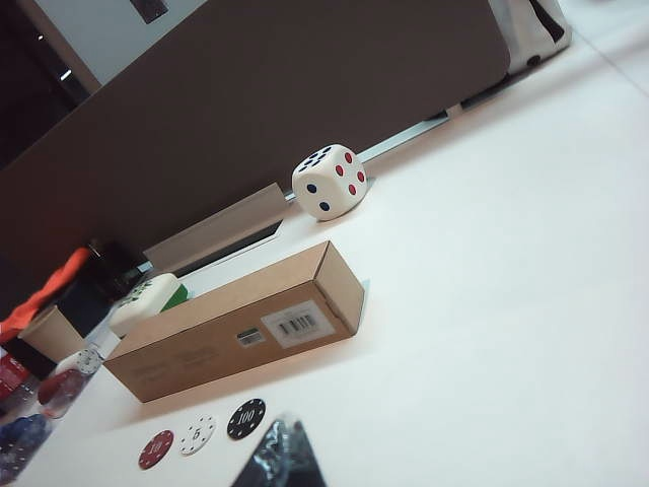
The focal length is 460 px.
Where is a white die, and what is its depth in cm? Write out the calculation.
Location: (330, 183)
Edges: (297, 201), (362, 164)
Apparent size = sqrt((362 - 297)^2 + (201 - 164)^2) = 75 px
Actual size ≈ 11.0 cm
Depth = focal length * actual size / apparent size = 460 * 11.0 / 75 = 67.5 cm
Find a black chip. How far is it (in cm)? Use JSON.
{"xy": [245, 418], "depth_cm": 39.4}
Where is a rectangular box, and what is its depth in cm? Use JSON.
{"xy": [234, 329], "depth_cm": 43.4}
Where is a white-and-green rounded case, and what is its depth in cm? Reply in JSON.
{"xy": [147, 300], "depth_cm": 66.1}
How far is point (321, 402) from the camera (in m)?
0.36
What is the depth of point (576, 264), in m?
0.32
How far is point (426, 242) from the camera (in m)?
0.46
